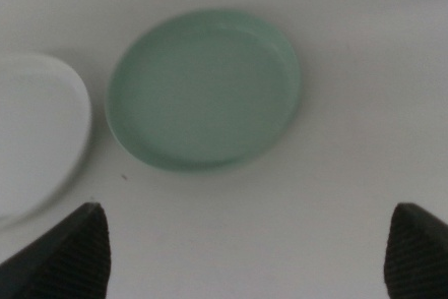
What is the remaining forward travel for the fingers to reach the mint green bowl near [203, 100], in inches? Approximately 12.2 inches.
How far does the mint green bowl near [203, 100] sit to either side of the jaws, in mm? Best guess: 24 millimeters left.
